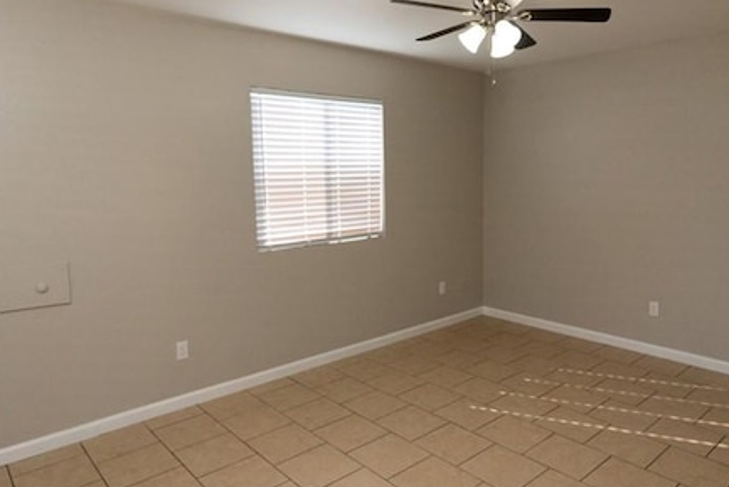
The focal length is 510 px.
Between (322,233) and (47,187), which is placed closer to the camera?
(47,187)

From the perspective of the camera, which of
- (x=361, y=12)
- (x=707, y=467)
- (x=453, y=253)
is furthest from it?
(x=453, y=253)

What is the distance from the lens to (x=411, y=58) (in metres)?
4.16

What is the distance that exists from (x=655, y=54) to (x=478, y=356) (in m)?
2.64

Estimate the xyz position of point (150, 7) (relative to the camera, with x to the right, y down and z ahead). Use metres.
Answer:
(-1.17, -1.30, 2.89)

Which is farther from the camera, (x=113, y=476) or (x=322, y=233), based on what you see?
(x=322, y=233)

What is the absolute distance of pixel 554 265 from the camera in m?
4.46

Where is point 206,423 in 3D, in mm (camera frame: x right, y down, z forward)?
(-925, 1064, 3107)

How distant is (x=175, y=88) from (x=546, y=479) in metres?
2.92

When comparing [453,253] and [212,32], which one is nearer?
[212,32]

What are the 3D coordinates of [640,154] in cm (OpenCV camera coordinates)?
(214, -69, 382)

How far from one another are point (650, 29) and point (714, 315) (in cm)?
205

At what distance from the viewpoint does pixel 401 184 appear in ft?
14.1

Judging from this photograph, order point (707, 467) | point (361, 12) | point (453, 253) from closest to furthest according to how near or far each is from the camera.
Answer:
1. point (707, 467)
2. point (361, 12)
3. point (453, 253)

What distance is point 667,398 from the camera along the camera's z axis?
319 centimetres

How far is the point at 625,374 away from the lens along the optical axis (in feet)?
11.7

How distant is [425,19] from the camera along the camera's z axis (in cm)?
301

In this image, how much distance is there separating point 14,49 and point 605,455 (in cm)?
359

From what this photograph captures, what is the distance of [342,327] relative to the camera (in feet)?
13.3

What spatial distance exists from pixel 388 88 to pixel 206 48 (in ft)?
4.88

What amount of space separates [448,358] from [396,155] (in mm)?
1693

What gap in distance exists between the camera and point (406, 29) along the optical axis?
3256 mm

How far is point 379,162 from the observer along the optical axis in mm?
4159
